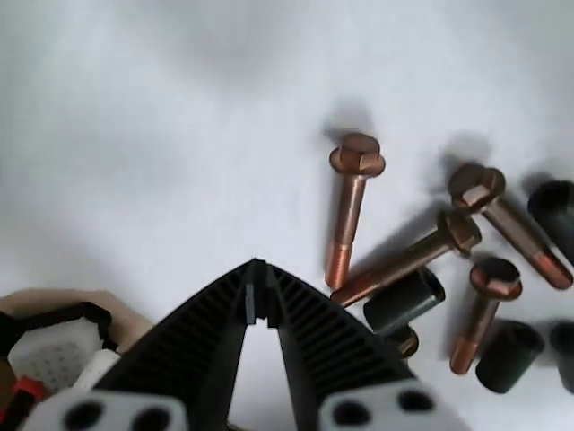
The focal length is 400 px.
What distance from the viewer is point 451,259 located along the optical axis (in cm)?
17.8

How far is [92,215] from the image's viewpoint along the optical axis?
187 millimetres

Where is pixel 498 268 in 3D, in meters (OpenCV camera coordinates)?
(0.086, 0.022, 0.167)

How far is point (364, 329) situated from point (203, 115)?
0.333 feet

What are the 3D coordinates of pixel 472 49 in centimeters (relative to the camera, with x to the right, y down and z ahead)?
(6.1, -5.5, 13.5)

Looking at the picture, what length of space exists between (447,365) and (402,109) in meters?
0.142

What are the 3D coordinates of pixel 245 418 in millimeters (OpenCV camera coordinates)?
(-27, 131, 262)

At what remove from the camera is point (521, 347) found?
183 mm

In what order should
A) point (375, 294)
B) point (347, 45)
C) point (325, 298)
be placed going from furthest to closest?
point (375, 294)
point (347, 45)
point (325, 298)

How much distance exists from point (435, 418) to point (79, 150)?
162 mm

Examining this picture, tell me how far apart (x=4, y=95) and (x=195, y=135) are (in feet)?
0.253

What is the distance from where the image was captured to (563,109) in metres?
0.141

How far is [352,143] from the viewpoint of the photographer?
14.7 cm

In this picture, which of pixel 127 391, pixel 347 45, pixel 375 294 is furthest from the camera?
pixel 375 294

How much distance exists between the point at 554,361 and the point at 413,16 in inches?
7.18

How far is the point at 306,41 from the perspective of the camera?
5.47 inches

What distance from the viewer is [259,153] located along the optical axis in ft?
0.532

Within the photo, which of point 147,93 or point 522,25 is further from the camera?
point 147,93

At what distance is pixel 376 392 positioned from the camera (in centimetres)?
7.7

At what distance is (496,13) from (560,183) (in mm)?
66

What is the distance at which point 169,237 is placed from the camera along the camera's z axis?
18.9 cm

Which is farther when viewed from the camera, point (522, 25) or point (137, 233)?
point (137, 233)
